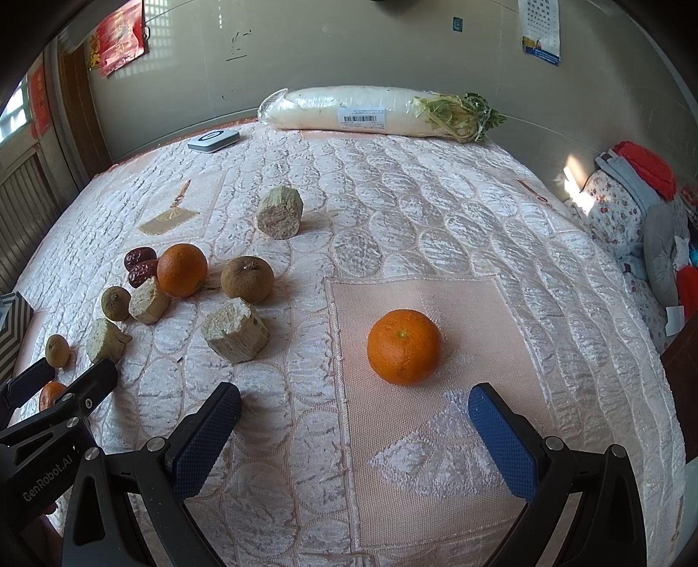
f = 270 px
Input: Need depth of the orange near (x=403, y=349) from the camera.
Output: 100 millimeters
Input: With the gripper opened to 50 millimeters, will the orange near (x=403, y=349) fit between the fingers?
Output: yes
